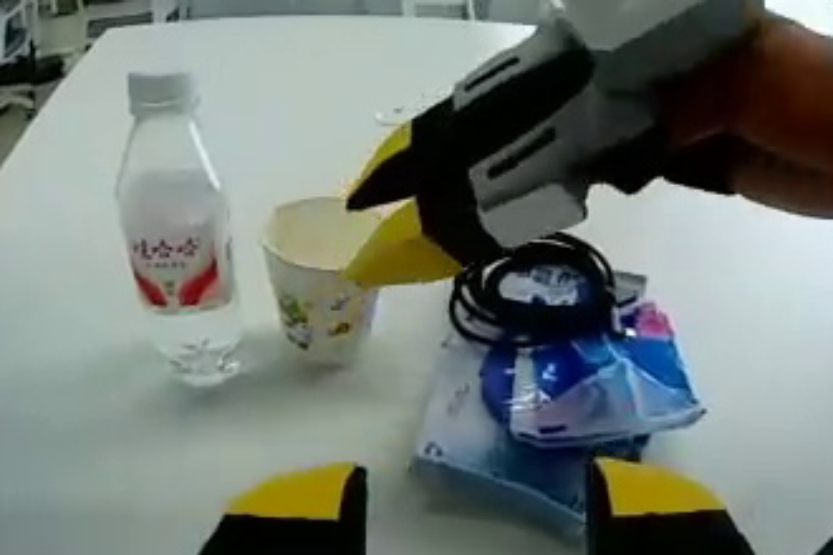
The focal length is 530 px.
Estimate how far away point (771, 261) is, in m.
0.487
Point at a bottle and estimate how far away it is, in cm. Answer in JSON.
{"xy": [172, 203], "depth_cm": 19.9}
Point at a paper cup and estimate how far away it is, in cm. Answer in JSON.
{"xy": [314, 238], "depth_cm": 28.9}
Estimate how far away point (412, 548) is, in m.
0.212
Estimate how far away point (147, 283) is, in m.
0.214
